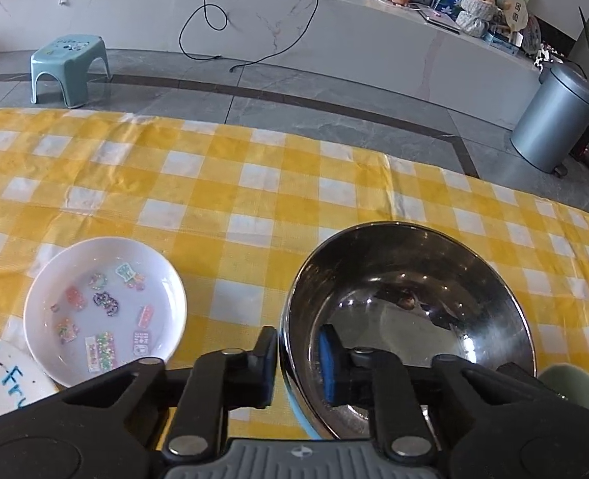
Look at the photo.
### Any blue stool in view?
yes

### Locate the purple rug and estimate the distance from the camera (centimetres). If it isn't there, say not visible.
not visible

### Where along the depth axis is the grey bin, counting from the camera? A rough figure will do. If it isn't there, say not visible.
109 cm

### Give a pixel on the steel bowl, and its distance along the optical axis in centimetres. If it isn't there, say not visible.
(405, 311), 18 cm

